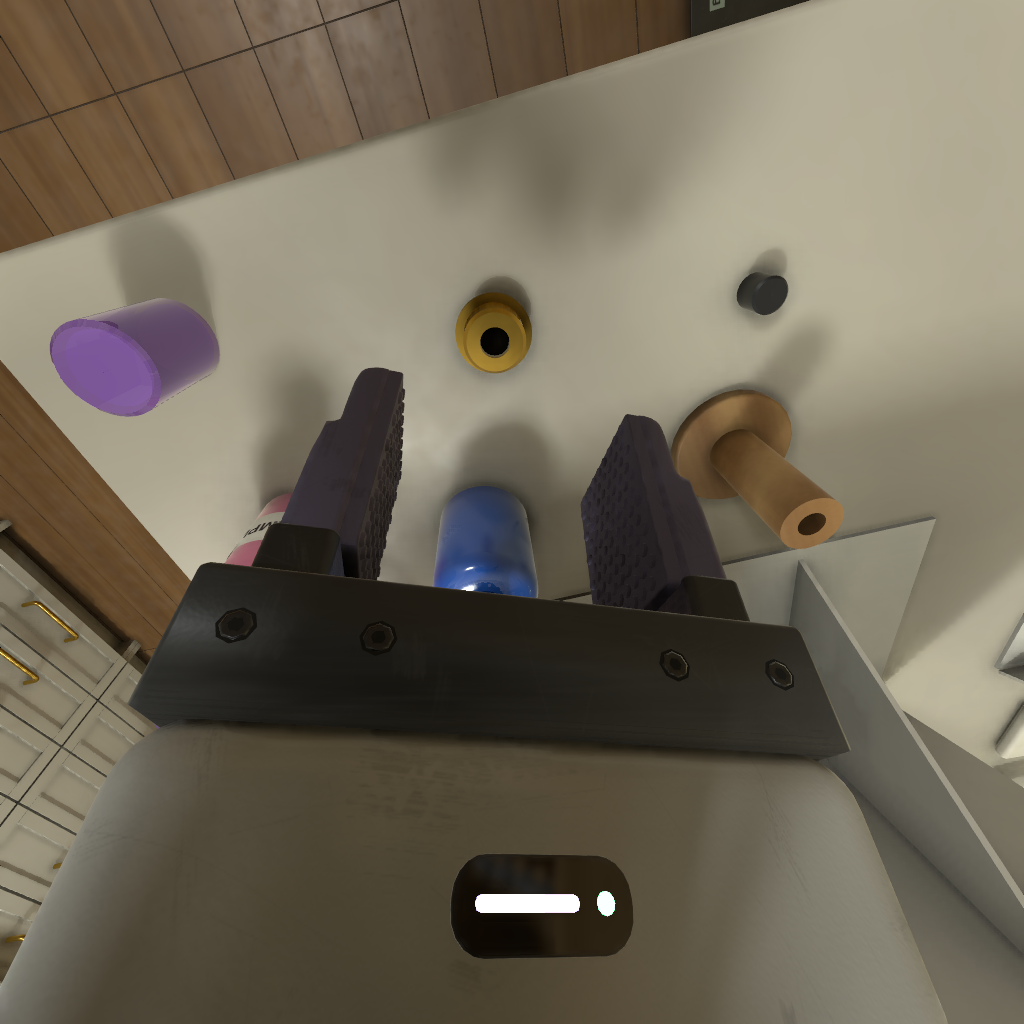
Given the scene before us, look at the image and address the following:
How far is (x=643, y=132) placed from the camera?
0.178m

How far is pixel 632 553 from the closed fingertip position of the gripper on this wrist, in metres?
0.048

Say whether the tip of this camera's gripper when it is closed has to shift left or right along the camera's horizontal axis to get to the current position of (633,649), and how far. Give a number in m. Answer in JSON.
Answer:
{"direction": "right", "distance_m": 0.020}

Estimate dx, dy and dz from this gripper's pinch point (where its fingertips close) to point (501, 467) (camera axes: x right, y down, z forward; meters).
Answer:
(-0.004, -0.006, 0.125)

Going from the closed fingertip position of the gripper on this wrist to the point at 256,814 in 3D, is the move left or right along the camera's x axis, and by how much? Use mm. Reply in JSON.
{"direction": "left", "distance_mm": 24}

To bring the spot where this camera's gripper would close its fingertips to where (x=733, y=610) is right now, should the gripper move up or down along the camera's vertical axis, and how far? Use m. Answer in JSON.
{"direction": "down", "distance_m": 0.037}

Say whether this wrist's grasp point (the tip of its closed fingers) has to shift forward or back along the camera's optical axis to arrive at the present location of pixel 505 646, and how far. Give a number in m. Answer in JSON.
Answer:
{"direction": "back", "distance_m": 0.066}

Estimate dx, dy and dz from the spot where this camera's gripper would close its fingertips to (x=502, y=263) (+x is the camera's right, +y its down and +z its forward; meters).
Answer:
(-0.002, -0.090, 0.070)

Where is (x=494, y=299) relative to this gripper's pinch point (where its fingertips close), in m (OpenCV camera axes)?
(-0.006, -0.077, 0.076)

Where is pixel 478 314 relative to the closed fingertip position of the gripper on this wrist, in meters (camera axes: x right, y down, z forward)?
(-0.012, -0.066, 0.065)

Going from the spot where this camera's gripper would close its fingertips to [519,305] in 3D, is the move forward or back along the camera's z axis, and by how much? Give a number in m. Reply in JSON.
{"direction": "forward", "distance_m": 0.078}

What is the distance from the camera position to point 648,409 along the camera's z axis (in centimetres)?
24.1

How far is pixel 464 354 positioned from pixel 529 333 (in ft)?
0.106

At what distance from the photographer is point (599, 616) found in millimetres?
71

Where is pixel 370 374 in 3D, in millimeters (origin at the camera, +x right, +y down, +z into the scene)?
(-33, -32, 107)

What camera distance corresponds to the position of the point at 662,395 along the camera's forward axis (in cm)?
23.8

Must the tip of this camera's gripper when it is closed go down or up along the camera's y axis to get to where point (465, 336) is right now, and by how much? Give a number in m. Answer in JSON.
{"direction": "up", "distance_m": 0.058}

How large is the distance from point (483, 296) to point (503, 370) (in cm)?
3.4

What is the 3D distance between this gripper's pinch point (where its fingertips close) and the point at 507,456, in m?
0.122

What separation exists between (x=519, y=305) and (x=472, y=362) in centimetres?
3.4
